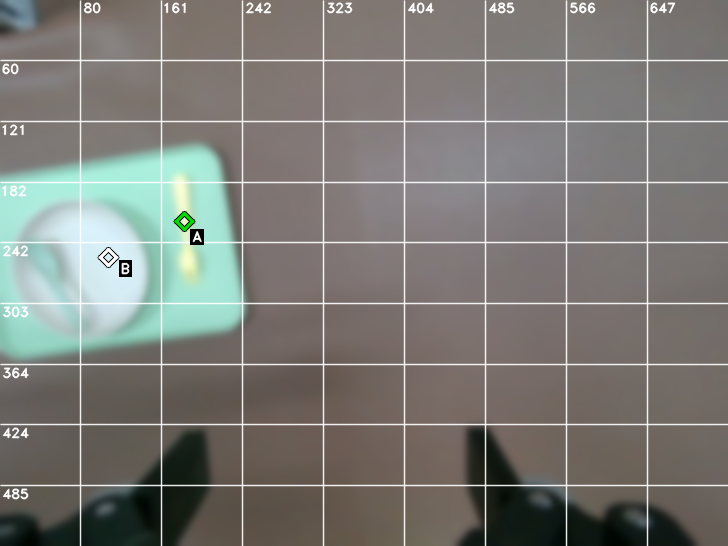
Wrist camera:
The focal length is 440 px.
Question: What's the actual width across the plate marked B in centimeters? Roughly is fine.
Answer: Edge to edge, the plate marked B spans 20 cm.

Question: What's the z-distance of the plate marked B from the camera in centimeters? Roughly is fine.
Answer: From the lens, the plate marked B is about 63 cm away.

